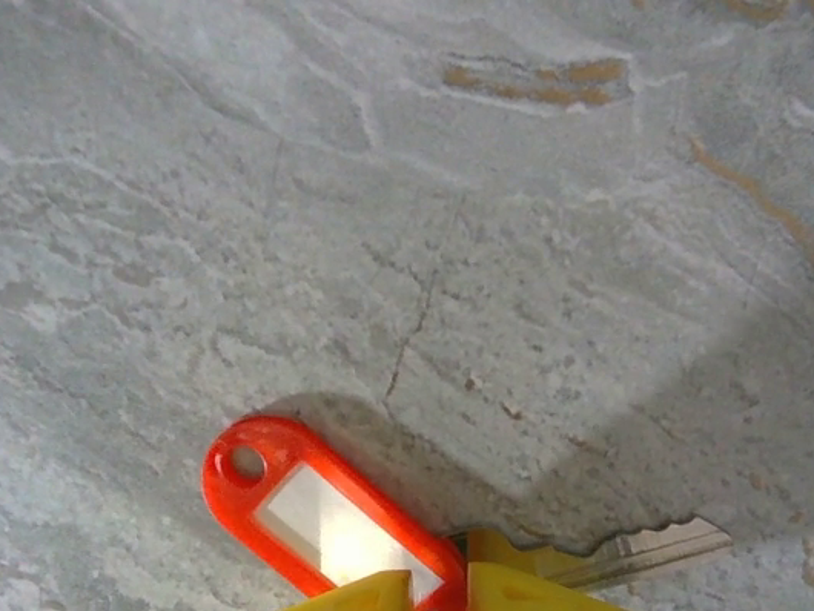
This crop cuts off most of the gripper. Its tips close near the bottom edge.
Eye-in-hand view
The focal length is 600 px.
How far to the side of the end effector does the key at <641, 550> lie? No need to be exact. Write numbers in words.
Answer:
right by three centimetres
